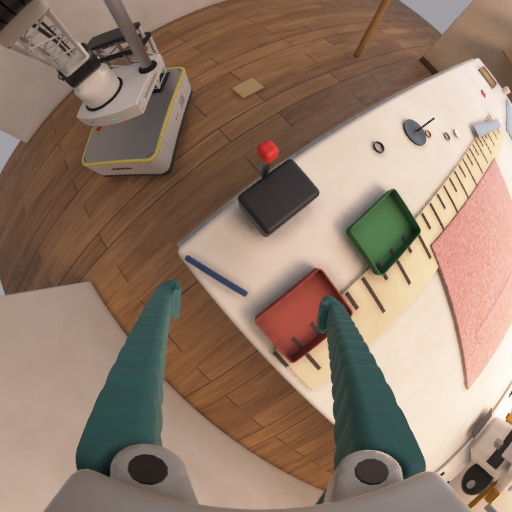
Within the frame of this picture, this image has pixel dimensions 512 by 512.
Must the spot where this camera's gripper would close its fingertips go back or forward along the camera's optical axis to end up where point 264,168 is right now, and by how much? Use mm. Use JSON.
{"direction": "forward", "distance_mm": 29}

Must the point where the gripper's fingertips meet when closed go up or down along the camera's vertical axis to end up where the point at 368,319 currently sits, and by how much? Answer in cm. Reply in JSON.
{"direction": "down", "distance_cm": 7.9}

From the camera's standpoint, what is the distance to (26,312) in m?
0.549

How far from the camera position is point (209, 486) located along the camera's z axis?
65.7 centimetres

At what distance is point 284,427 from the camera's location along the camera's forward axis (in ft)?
3.863

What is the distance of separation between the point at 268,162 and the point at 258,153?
0.064 feet

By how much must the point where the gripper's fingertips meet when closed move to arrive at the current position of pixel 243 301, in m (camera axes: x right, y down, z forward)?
(-0.017, 0.026, 0.153)

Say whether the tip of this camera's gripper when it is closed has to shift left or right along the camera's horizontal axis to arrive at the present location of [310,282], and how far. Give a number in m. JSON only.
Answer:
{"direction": "right", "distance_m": 0.122}

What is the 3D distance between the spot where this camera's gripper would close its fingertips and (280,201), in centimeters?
18.6

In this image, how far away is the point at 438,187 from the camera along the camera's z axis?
46.2 centimetres

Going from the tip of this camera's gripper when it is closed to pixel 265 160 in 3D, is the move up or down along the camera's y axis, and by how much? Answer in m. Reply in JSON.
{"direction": "up", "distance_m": 0.199}

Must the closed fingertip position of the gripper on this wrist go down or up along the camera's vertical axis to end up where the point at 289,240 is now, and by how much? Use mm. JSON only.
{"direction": "up", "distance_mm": 101}

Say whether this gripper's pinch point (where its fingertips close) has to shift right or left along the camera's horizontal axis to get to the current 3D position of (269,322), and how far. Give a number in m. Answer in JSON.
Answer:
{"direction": "right", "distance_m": 0.037}

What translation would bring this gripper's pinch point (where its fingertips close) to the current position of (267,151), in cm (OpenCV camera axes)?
(2.4, -20.7, -2.8)

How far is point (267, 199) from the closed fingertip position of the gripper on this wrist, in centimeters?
18.4

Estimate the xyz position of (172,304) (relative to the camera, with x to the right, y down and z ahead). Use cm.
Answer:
(-10.1, 5.9, 24.8)

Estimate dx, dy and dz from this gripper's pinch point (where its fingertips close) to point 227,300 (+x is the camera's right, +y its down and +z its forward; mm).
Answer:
(-51, 24, 152)

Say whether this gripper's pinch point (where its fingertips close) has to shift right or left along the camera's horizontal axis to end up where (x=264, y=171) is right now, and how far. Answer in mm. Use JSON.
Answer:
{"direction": "right", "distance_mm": 22}

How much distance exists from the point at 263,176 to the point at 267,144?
0.310 feet
